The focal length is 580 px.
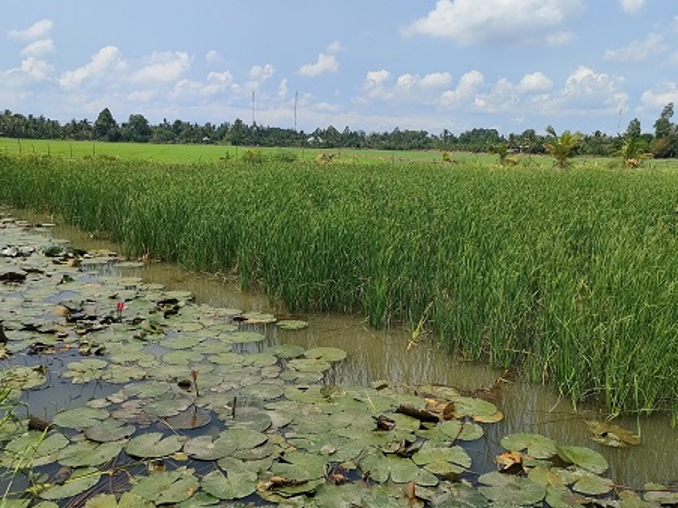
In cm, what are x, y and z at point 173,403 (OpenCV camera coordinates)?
(-96, 87, 333)

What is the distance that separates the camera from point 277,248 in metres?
5.71

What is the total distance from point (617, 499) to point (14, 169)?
15080 mm

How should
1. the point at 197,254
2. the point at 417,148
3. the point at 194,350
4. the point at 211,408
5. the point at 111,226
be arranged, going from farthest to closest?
the point at 417,148 > the point at 111,226 > the point at 197,254 > the point at 194,350 > the point at 211,408

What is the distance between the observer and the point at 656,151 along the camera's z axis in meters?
56.0

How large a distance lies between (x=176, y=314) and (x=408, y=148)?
72841 millimetres

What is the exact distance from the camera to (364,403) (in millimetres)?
3448

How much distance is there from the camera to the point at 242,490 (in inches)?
97.5

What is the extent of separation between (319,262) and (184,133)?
72.2m

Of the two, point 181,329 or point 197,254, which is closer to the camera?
point 181,329

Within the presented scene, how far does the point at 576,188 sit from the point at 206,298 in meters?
8.20

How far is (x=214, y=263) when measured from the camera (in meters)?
6.89

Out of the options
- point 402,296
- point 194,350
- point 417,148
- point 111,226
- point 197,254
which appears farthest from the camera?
point 417,148

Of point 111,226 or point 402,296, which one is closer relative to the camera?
point 402,296

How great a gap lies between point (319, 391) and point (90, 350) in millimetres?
1781

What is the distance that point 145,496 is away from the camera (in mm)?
2406

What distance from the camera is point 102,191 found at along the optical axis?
9.58 meters

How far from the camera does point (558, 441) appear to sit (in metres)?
3.23

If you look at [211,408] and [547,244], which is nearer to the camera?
[211,408]

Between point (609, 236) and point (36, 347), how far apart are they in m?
4.92

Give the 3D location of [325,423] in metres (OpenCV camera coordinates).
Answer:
(-0.08, 0.92, 3.16)

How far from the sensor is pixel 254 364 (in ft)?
13.2

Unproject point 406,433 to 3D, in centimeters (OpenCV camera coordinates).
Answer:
(35, 95, 307)
